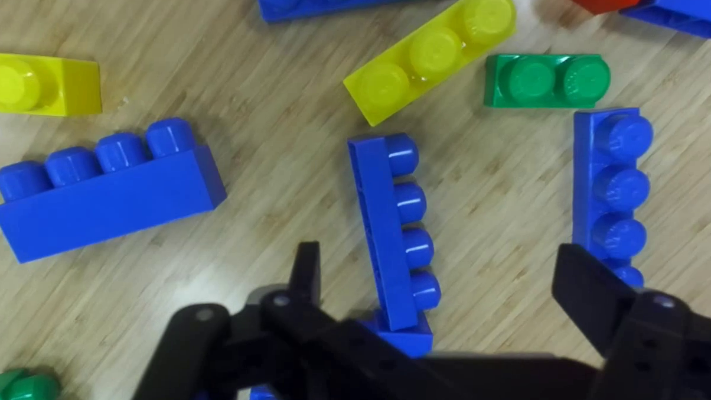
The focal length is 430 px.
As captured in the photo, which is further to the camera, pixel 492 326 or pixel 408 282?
pixel 492 326

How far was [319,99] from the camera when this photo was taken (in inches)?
10.64

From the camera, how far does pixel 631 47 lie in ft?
0.876

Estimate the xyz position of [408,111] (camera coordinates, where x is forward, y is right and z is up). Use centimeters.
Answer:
(27.3, 3.4, 5.5)

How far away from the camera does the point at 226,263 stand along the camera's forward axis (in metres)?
0.294

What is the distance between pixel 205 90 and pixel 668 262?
334mm

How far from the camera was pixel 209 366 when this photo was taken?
95 millimetres

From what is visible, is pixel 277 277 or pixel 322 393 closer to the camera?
pixel 322 393

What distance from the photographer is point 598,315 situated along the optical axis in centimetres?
13.0

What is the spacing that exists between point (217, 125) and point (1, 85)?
0.105 meters

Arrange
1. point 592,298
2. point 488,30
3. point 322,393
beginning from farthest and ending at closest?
point 488,30 → point 592,298 → point 322,393

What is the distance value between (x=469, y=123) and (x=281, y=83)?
0.397 feet

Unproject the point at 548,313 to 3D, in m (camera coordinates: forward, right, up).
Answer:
(0.311, 0.139, -0.082)

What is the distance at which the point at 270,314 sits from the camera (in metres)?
0.109

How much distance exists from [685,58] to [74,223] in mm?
383

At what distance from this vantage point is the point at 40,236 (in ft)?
0.840

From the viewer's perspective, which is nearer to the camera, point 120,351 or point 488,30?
point 488,30

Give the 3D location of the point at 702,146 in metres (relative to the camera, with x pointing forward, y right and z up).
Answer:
(0.284, 0.228, 0.035)

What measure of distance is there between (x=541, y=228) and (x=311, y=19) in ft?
0.662

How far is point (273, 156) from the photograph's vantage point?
27.8cm

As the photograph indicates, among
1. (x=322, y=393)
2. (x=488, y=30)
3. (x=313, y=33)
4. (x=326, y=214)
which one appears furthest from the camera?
(x=326, y=214)

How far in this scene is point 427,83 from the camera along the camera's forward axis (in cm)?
22.9

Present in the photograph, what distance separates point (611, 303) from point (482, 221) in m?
0.168
